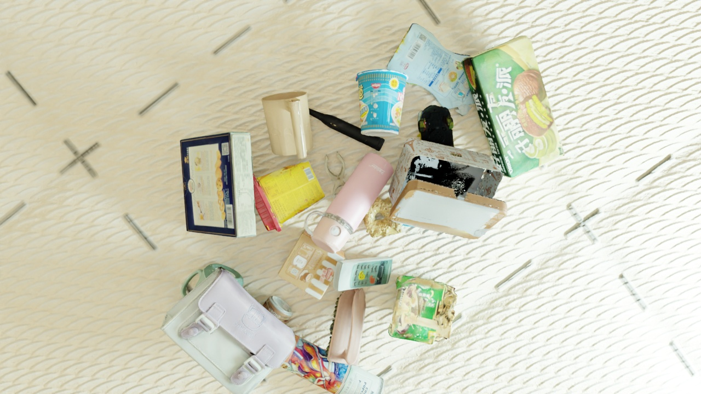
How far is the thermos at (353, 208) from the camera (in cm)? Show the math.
Edge pixels: (390, 163), (315, 243)
Real span parallel to the image plane ≈ 20.4 cm
Span in pixels = √((390 − 315)² + (243 − 163)²) = 110 px
Focal length ≈ 500 px
Depth = focal length × real span / span in pixels = 500 × 20.4 / 110 = 92.7 cm
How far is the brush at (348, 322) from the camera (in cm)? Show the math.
Edge pixels: (355, 289), (341, 363)
Real span parallel to the image plane ≈ 14.6 cm
Span in pixels = √((355 − 341)² + (363 − 289)²) = 75 px
Depth = focal length × real span / span in pixels = 500 × 14.6 / 75 = 97.3 cm
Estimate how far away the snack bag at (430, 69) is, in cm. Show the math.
Edge pixels: (394, 53), (473, 103)
Real span parallel to the image plane ≈ 18.0 cm
Span in pixels = √((473 − 394)² + (103 − 53)²) = 93 px
Depth = focal length × real span / span in pixels = 500 × 18.0 / 93 = 96.8 cm
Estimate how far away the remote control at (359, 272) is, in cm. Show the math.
Edge pixels: (334, 276), (391, 272)
Real span parallel to the image plane ≈ 10.9 cm
Span in pixels = √((391 − 334)² + (276 − 272)²) = 57 px
Depth = focal length × real span / span in pixels = 500 × 10.9 / 57 = 95.6 cm
